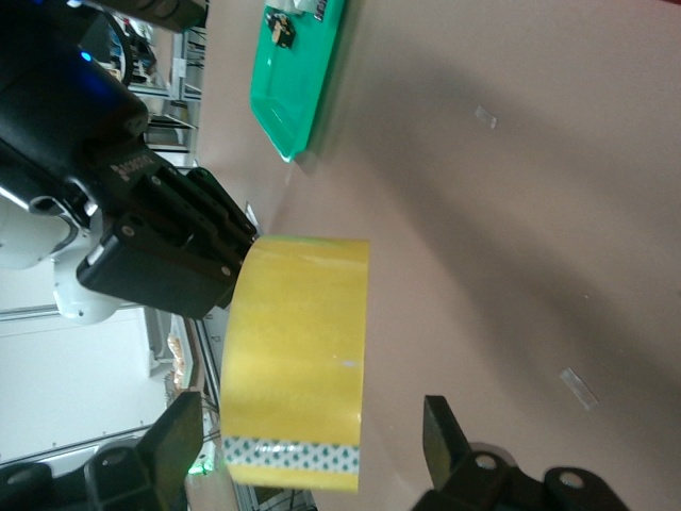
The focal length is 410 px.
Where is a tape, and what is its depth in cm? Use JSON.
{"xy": [298, 357], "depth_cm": 14.5}
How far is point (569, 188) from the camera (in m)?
0.314
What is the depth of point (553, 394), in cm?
33.6
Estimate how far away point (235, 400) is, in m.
0.144
